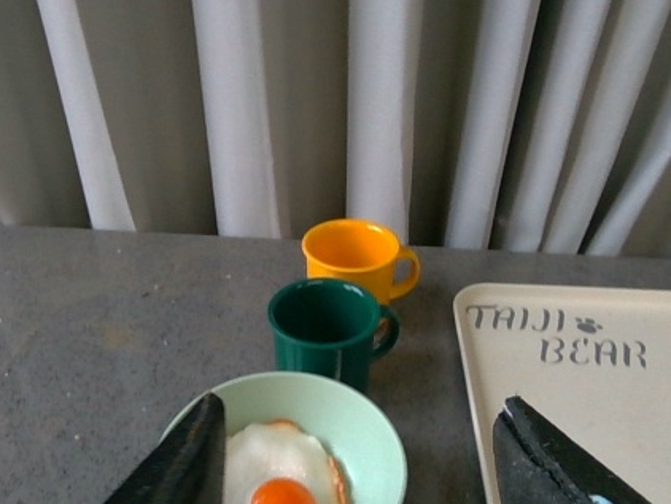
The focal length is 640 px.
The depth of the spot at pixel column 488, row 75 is 52.5 cm.
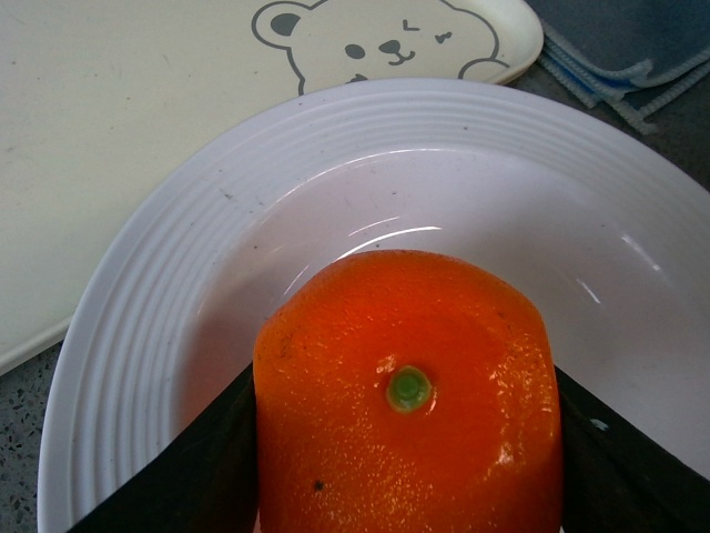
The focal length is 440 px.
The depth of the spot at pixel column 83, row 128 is 18.3 cm.
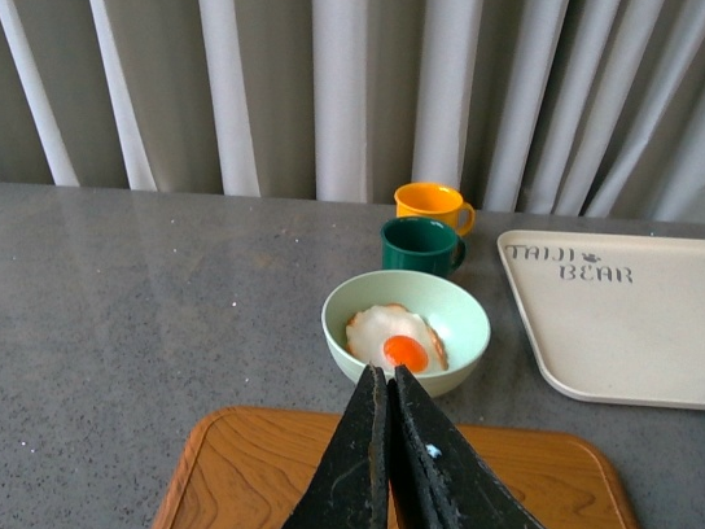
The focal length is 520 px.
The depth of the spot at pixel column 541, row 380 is 42.8 cm.
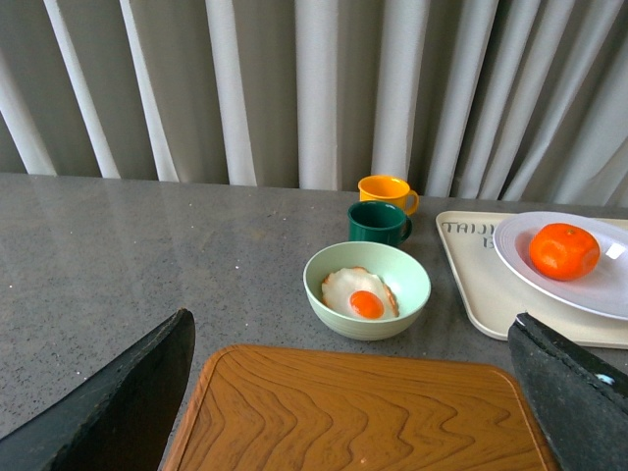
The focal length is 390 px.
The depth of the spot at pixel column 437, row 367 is 36.2 cm.
